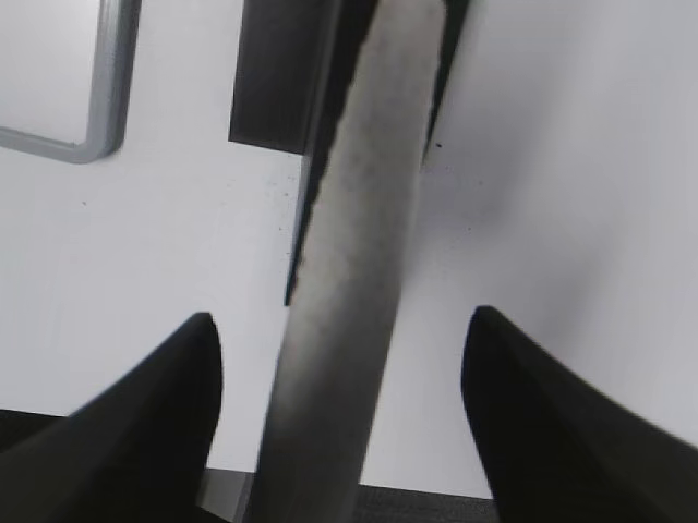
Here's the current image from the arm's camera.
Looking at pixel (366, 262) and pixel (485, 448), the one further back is pixel (485, 448).
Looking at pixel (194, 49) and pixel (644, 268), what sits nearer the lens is pixel (194, 49).
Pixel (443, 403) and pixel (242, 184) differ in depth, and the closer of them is pixel (242, 184).
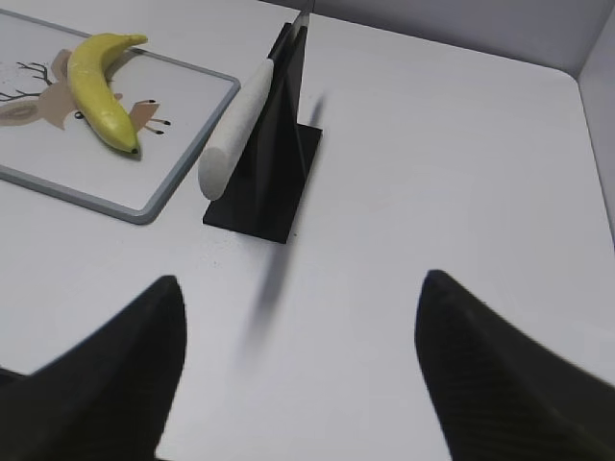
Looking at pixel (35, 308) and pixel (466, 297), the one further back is pixel (35, 308).
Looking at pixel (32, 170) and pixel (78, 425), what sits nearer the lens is pixel (78, 425).
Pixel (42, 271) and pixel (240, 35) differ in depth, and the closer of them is pixel (42, 271).
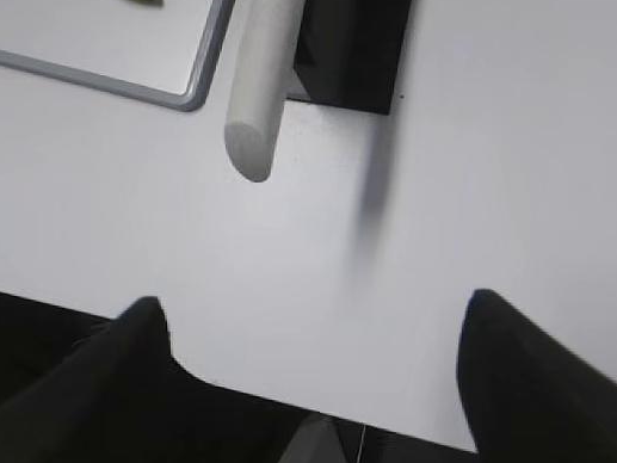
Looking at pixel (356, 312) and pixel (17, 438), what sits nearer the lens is pixel (17, 438).
